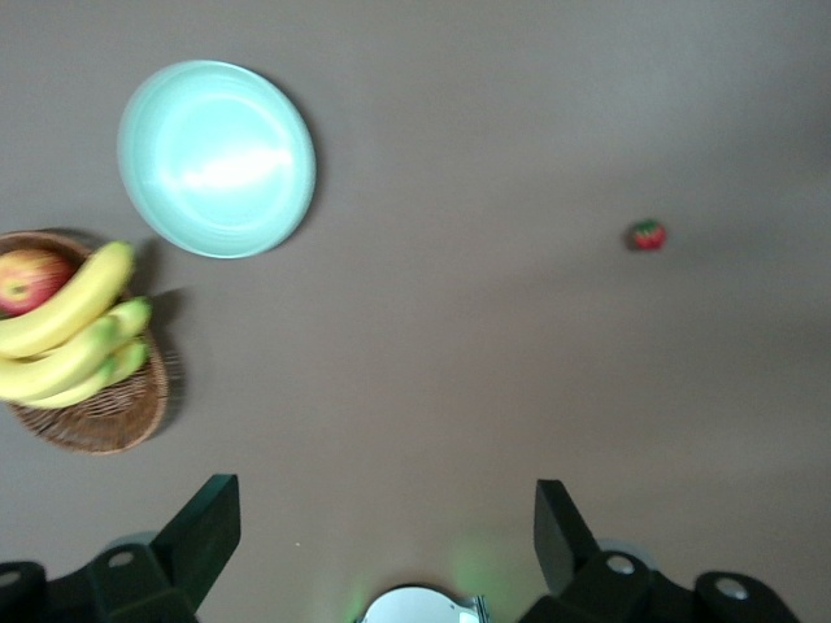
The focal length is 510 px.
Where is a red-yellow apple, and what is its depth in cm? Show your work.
Position in the image: (33, 273)
Opposite edges: (37, 249), (37, 306)
Apparent size = 306 - 249 = 57 px
True size ≈ 6.1 cm
Depth = focal length · true size / apparent size = 510 · 6.1 / 57 = 54.6 cm
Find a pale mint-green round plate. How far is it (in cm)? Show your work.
Position in the image: (214, 146)
Opposite edges: (216, 61), (216, 256)
Apparent size = 256 - 61 = 195 px
True size ≈ 19.7 cm
Depth = focal length · true size / apparent size = 510 · 19.7 / 195 = 51.5 cm
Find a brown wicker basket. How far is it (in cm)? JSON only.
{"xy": [111, 422], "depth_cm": 63.0}
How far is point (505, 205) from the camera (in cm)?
55.6
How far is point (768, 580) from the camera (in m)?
0.69
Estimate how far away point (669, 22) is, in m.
0.50
